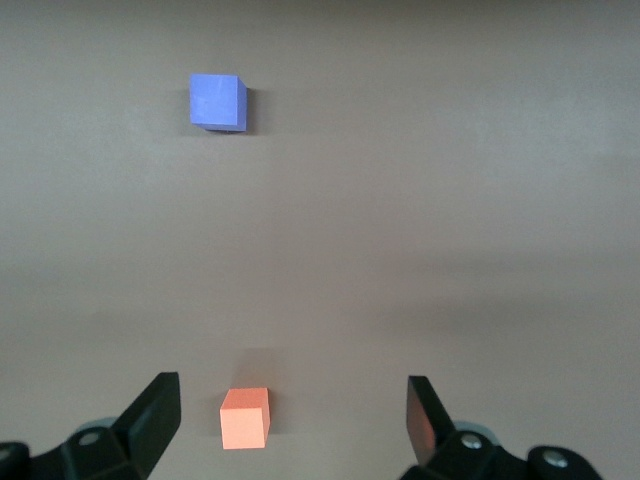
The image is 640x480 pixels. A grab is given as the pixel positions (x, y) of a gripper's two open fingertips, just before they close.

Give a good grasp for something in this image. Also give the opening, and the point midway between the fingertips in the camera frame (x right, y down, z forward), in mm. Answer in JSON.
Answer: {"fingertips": [[219, 428], [274, 409]], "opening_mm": 90, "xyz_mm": [-114, 268, 581]}

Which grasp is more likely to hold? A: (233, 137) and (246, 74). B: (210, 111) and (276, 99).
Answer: A

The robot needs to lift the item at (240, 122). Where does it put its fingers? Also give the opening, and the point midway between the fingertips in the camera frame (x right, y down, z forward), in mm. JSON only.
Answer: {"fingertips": [[219, 70], [222, 139]], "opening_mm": 88, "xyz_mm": [-134, -180, 509]}

